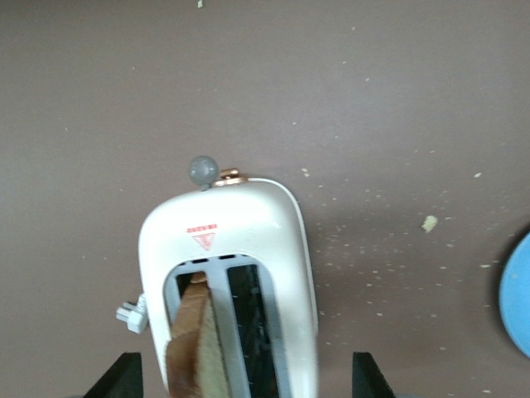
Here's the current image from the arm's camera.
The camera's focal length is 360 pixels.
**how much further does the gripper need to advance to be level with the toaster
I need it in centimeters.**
11.0

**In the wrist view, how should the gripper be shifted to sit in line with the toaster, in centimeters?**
1.6 left, then 4.9 up

